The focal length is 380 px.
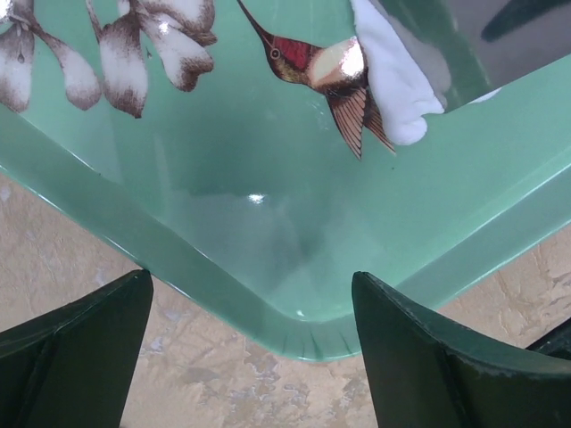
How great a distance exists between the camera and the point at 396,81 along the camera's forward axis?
13.5cm

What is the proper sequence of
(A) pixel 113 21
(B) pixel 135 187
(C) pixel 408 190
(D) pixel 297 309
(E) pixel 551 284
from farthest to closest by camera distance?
(E) pixel 551 284, (D) pixel 297 309, (C) pixel 408 190, (B) pixel 135 187, (A) pixel 113 21

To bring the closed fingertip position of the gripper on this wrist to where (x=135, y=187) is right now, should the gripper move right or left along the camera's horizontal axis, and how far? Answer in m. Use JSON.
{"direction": "left", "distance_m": 0.045}

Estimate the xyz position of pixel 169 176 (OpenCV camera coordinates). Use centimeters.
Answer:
(-4.5, -1.4, 14.5)

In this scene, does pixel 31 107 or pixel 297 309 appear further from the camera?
pixel 297 309

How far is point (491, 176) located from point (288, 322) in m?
0.116

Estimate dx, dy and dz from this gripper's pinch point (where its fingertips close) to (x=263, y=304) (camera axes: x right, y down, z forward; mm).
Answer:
(3, 19, 39)

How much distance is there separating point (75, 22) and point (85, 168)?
4.9cm

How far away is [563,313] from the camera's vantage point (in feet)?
0.767

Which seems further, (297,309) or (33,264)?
(297,309)

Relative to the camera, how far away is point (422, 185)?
165 mm

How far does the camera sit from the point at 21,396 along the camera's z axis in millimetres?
69

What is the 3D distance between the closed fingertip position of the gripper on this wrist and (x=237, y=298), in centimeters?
3.2

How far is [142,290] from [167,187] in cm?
4.0

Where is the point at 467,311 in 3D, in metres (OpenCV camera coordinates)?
(0.102, 0.055, 0.218)

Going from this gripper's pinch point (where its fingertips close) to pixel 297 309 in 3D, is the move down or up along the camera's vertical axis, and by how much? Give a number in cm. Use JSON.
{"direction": "down", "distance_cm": 2.3}

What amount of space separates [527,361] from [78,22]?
0.468 ft

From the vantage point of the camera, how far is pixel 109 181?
142 mm

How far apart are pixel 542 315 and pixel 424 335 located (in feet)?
0.633

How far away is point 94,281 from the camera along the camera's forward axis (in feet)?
0.542

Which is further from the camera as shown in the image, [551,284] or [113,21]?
[551,284]

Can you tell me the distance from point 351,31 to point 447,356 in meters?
0.104

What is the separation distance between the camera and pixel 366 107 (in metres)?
0.143

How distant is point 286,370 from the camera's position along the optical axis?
21.8cm

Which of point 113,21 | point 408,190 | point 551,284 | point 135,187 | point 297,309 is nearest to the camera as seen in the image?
point 113,21

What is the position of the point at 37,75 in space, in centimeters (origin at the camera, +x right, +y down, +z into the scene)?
(-8.0, -4.5, 12.0)

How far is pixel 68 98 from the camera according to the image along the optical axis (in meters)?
0.125
